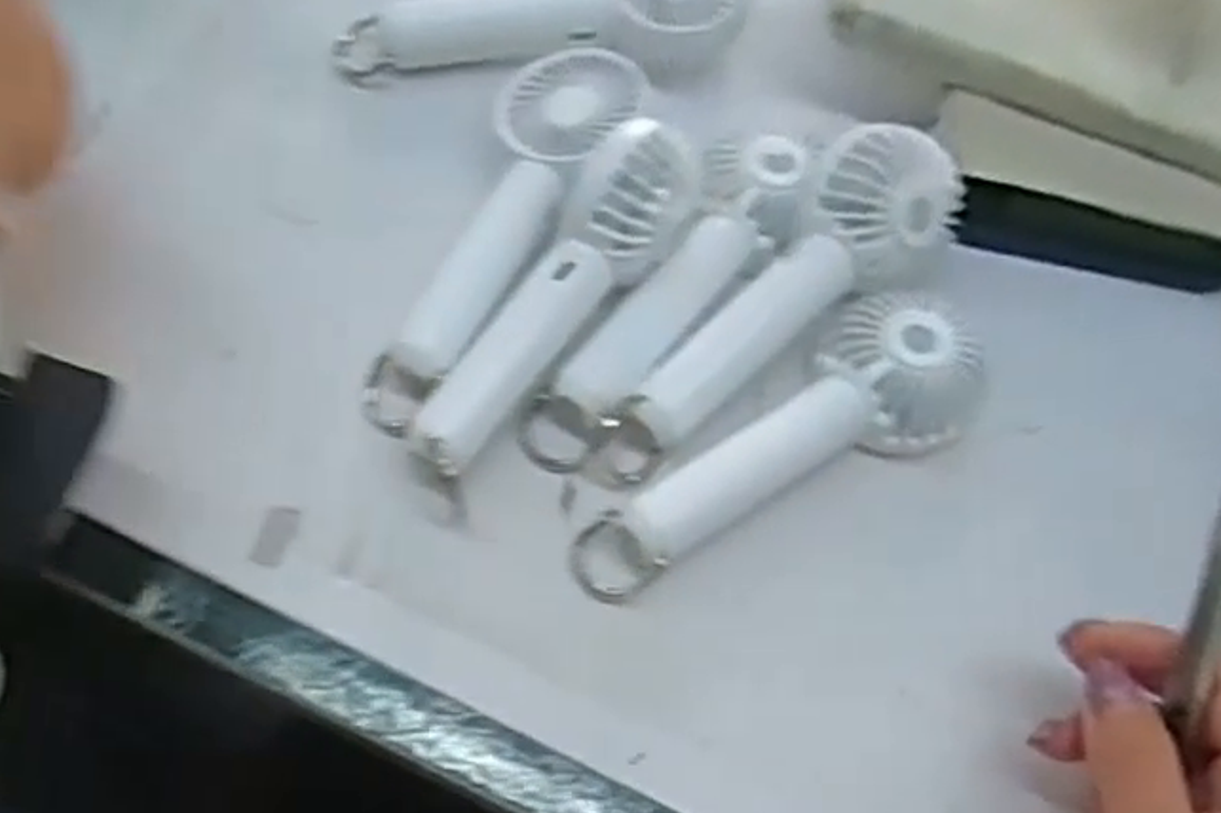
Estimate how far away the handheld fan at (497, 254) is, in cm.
45.4
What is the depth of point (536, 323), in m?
0.411
